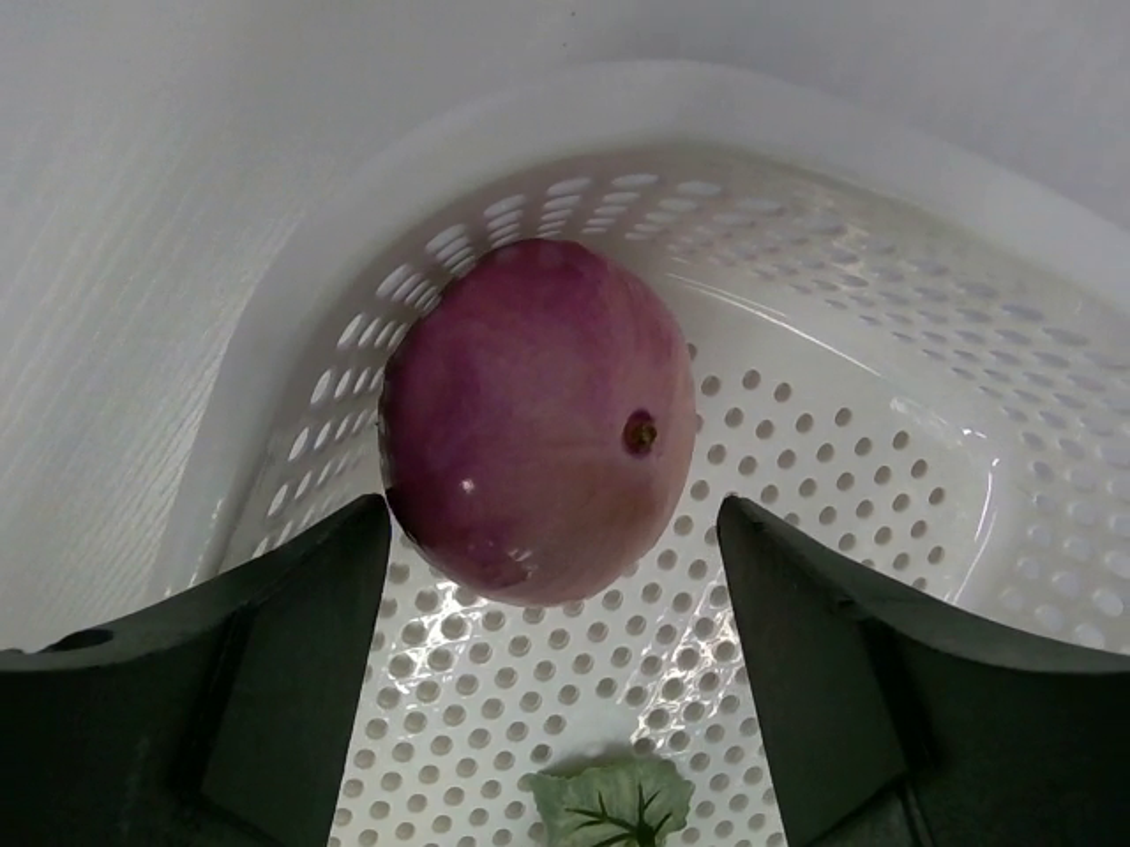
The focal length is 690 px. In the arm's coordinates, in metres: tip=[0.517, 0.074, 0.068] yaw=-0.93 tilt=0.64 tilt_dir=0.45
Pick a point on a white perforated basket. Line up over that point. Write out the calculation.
White perforated basket: at (848, 284)
Spot straight below the gripper: (558, 519)
Error right in the image: about 0.068 m
Error up in the image: about 0.050 m
Image right, in the arm's axes = (cos(yaw), sin(yaw)) = (cos(-0.93), sin(-0.93)) = (0.598, -0.802)
Image up, in the arm's axes = (-sin(yaw), cos(yaw)) = (0.802, 0.598)
Move = error right * image right + error up * image up = 0.068 * (0.598, -0.802) + 0.050 * (0.802, 0.598) = (0.081, -0.025) m
New position = tip + move = (0.517, 0.074) + (0.081, -0.025) = (0.598, 0.049) m
Length of the move = sqrt(0.081^2 + (-0.025)^2) = 0.085 m
Lined up before the move (within 0.02 m)? 0.085 >= 0.02, so no
